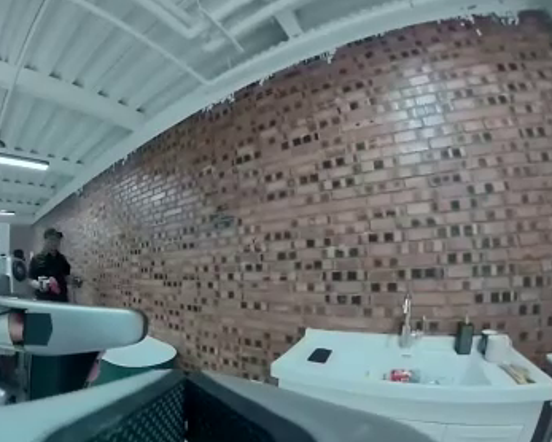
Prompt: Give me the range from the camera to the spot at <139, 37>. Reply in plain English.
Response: It's 3.8 ft away.

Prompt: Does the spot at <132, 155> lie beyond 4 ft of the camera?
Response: yes

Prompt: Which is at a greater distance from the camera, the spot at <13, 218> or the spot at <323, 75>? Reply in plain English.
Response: Looks like the spot at <13, 218>.

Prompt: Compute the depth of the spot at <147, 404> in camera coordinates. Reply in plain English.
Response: The camera is 0.2 ft from the spot at <147, 404>.

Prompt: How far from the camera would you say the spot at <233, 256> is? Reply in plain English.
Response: It's 5.3 ft away.

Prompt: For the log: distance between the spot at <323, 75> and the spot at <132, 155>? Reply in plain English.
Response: That's roughly 6.5 ft.

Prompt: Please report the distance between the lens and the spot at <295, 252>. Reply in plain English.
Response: Estimated at 4.7 ft.

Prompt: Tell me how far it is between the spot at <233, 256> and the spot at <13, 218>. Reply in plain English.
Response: roughly 18.8 ft

